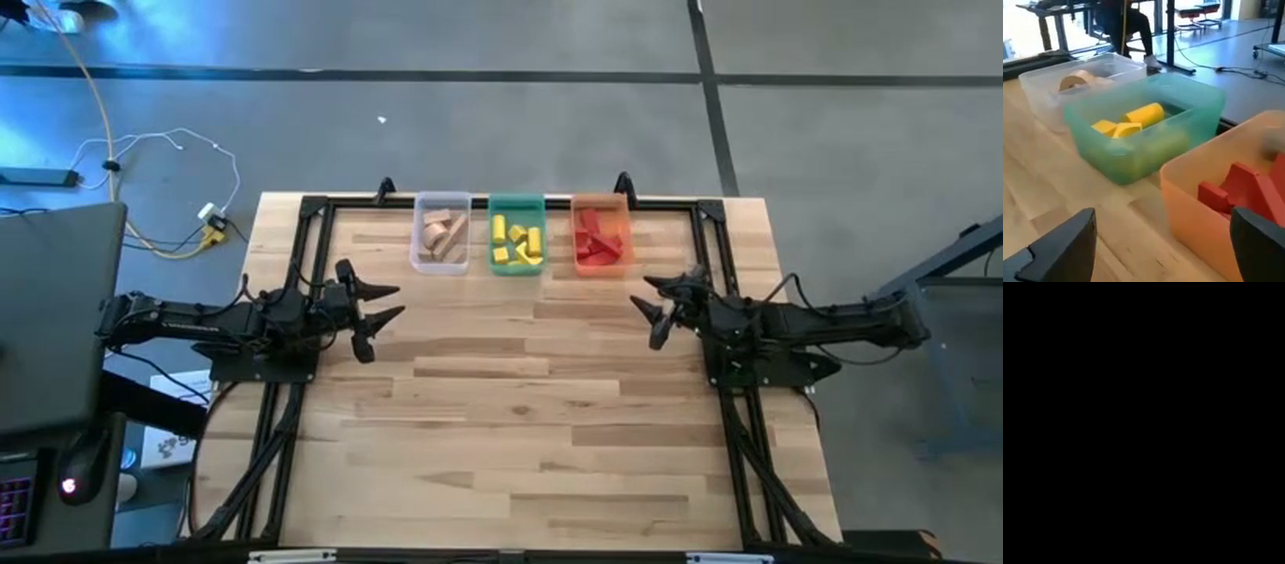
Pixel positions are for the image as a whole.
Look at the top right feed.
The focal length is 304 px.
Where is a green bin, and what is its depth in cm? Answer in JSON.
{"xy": [1133, 159], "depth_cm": 33.2}
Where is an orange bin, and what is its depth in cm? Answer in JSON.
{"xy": [1207, 224], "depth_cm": 22.6}
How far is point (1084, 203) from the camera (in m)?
0.333
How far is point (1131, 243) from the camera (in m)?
0.286
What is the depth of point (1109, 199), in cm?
33.7
